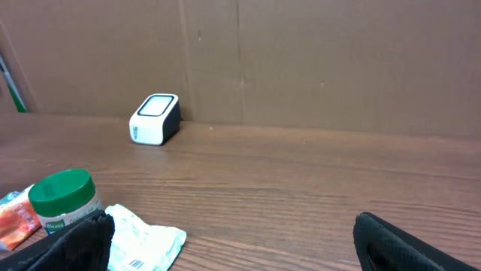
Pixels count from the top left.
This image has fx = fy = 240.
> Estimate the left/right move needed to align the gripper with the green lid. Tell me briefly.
Approximately 207 millimetres to the left.
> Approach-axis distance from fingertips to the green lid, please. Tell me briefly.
About 159 millimetres along the axis.
